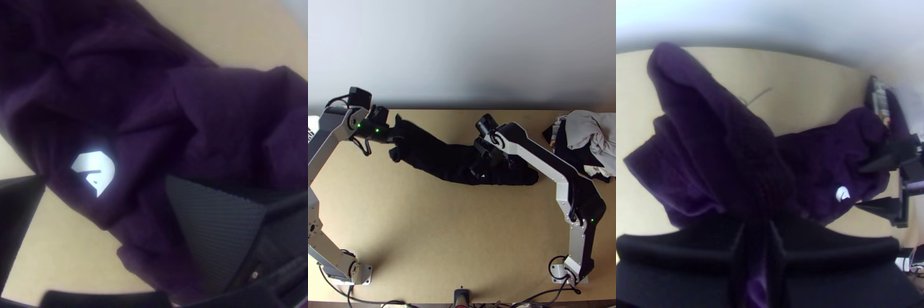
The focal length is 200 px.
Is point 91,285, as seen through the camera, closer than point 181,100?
No

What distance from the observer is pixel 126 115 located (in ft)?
0.43

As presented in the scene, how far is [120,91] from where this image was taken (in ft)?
0.43

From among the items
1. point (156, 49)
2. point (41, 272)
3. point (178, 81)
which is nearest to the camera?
point (178, 81)

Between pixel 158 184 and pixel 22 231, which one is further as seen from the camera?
pixel 158 184

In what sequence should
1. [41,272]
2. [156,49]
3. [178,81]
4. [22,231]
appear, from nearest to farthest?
[22,231] < [178,81] < [156,49] < [41,272]

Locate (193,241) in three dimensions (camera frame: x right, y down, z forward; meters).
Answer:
(0.021, 0.042, 0.087)

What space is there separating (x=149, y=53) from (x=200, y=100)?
0.178 ft

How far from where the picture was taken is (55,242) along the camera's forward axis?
0.560 ft

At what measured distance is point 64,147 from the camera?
129 mm

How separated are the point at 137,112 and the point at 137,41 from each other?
0.06 m

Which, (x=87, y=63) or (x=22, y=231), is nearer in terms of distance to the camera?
(x=22, y=231)

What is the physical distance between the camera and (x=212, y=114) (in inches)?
4.45

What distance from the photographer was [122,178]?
0.417 feet

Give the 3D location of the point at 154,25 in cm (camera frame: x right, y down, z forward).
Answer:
(0.6, -11.0, 14.4)

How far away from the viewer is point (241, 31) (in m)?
0.17

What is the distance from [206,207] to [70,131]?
0.340 ft

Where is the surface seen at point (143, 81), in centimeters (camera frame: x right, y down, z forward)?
(-0.6, -5.1, 13.1)

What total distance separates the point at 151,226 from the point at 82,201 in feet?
0.18

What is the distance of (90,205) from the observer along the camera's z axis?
14.0cm

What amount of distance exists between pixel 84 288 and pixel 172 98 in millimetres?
223

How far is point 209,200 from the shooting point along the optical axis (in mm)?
74

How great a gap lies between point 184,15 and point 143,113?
127 mm
